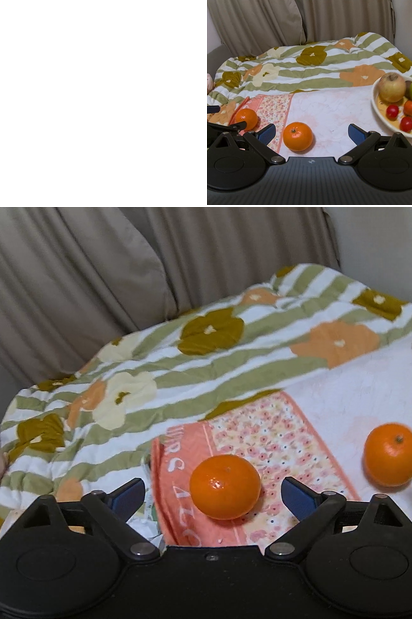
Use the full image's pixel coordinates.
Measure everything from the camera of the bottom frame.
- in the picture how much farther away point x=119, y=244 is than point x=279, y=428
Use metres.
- 0.538 meters
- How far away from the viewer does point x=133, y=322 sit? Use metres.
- 1.116 meters
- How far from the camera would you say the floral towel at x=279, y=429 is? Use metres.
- 0.257 meters
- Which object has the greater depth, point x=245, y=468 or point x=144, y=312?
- Point x=144, y=312
